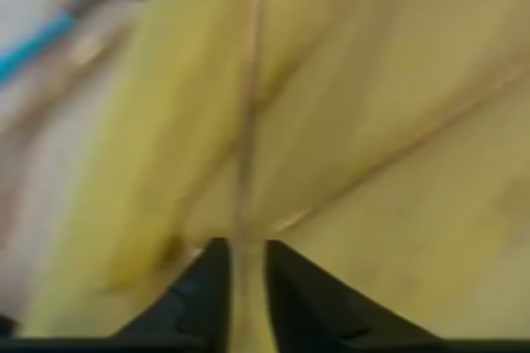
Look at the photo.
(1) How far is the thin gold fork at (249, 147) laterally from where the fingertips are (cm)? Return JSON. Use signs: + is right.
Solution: {"right_cm": 0.8}
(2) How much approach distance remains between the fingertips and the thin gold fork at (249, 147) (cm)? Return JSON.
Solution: {"value_cm": 9.6}
